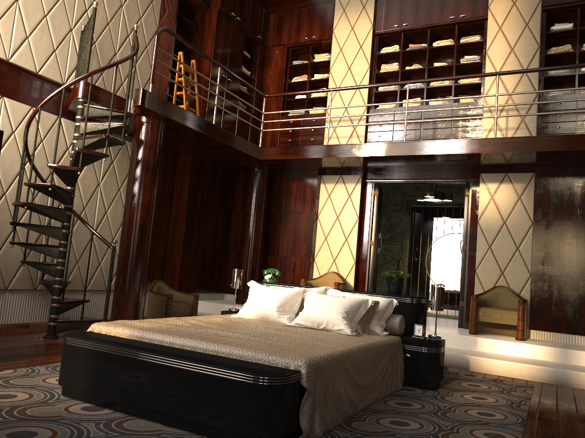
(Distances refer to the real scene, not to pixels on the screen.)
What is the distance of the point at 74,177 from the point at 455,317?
572 cm

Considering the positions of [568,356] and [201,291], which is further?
[201,291]

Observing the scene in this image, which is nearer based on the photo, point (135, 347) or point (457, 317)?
point (135, 347)

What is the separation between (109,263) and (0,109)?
1.99 metres

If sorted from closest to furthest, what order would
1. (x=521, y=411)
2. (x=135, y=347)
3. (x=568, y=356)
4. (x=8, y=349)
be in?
(x=135, y=347) → (x=521, y=411) → (x=8, y=349) → (x=568, y=356)

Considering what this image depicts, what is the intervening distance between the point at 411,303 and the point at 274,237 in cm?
336

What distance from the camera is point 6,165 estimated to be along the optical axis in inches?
185

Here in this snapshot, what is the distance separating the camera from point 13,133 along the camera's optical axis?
4748 millimetres

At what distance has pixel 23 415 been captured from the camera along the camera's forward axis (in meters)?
2.36

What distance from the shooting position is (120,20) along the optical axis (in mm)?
5855

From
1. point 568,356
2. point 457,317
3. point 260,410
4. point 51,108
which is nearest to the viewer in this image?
point 260,410

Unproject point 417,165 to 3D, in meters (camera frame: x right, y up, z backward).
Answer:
(1.53, 0.66, -6.19)

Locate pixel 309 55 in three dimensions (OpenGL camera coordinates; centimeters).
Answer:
(26, 254, -784)

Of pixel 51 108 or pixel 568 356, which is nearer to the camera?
pixel 568 356

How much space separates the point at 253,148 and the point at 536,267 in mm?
3624

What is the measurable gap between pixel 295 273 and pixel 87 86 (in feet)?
11.7

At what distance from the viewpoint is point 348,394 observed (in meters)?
2.73

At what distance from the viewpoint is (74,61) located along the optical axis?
17.4ft

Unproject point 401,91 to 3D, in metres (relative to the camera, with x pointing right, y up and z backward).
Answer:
(1.48, 1.73, -6.88)

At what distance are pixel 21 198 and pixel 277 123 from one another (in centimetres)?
380

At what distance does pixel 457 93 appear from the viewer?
6688 mm

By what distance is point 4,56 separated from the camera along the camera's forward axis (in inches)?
183

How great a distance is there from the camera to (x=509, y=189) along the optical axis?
5.90 meters
